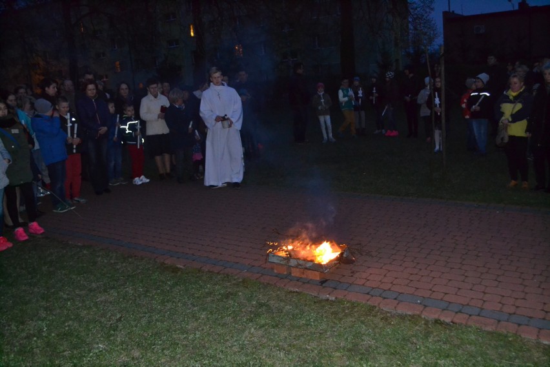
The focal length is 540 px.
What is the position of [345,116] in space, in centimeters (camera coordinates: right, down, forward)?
(214, -202, 1648)

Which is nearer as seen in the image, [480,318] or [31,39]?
[480,318]

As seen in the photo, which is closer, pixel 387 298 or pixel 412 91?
pixel 387 298

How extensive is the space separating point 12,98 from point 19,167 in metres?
2.60

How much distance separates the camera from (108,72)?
5906cm

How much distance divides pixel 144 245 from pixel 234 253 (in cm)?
135

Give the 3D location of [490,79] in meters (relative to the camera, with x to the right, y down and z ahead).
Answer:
(5.20, -2.50, 13.16)

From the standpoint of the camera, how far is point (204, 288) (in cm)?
543

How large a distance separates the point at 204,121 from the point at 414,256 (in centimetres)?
572

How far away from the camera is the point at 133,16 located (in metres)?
19.8

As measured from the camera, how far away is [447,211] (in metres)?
7.77

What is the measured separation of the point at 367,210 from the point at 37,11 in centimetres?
2076

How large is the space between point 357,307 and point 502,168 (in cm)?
699

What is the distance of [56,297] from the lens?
5.42 meters

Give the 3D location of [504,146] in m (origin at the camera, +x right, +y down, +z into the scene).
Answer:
(3.81, -0.61, 9.04)

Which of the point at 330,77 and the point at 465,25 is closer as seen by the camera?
the point at 330,77

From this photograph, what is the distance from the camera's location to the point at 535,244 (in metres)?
6.20

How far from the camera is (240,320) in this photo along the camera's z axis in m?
4.65

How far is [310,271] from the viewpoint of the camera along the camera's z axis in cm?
552

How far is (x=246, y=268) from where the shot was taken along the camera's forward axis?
5.97 meters

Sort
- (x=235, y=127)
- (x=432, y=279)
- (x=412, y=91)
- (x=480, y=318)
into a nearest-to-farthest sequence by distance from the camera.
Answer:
(x=480, y=318) → (x=432, y=279) → (x=235, y=127) → (x=412, y=91)

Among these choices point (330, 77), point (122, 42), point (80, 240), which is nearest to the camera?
point (80, 240)

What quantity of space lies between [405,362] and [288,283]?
1.84 metres
